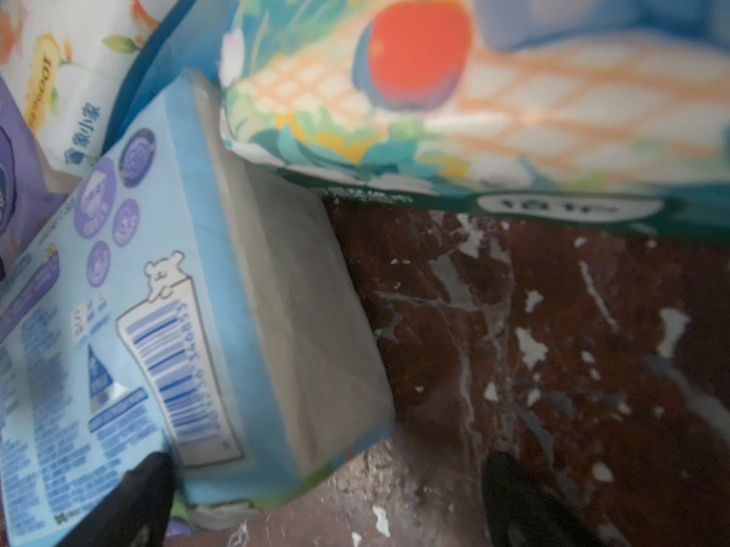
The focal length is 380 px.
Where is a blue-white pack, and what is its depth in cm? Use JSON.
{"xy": [183, 331], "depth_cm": 8.2}
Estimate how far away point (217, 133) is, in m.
0.093
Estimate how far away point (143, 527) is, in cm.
8.0
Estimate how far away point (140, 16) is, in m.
0.100
